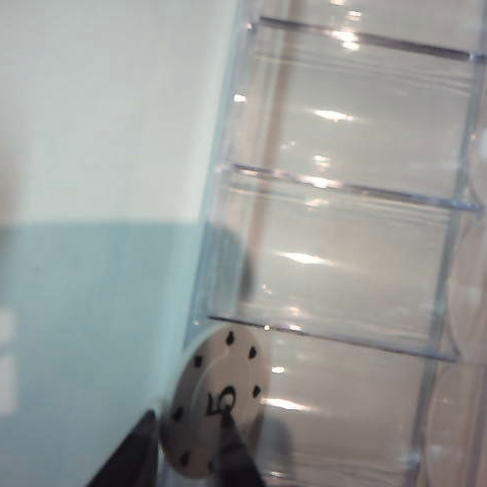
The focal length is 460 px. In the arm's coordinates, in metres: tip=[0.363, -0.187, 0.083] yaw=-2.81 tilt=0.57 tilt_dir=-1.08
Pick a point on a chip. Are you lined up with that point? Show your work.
Chip: at (213, 412)
Where the gripper would land: (193, 416)
Gap right in the image ≈ 0.003 m
Gap up in the image ≈ -0.001 m
Image right, in the arm's axes = (cos(yaw), sin(yaw)) = (cos(-2.81), sin(-2.81)) = (-0.946, -0.326)
Image up, in the arm's axes = (-sin(yaw), cos(yaw)) = (0.326, -0.946)
Move = gap right · image right + gap up · image up = 0.003 · (-0.946, -0.326) + (-0.001) · (0.326, -0.946) = (-0.003, 0.000) m
New position = tip + move = (0.363, -0.187) + (-0.003, 0.000) = (0.360, -0.187) m
Distance to move = √((-0.003)² + 0.000²) = 0.003 m
Lined up (within 0.02 m)? 0.003 < 0.02, so yes
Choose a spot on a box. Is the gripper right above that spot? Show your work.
Box: at (354, 254)
Where the gripper would land: (193, 416)
Gap right in the image ≈ 0.041 m
Gap up in the image ≈ 0.039 m
Image right, in the arm's axes = (cos(yaw), sin(yaw)) = (cos(-2.81), sin(-2.81)) = (-0.946, -0.326)
Image up, in the arm's axes = (-sin(yaw), cos(yaw)) = (0.326, -0.946)
Move = gap right · image right + gap up · image up = 0.041 · (-0.946, -0.326) + 0.039 · (0.326, -0.946) = (-0.026, -0.050) m
New position = tip + move = (0.363, -0.187) + (-0.026, -0.050) = (0.337, -0.237) m
Distance to move = √((-0.026)² + (-0.050)²) = 0.056 m
Lined up (within 0.02 m)? 0.056 ≥ 0.02, so no
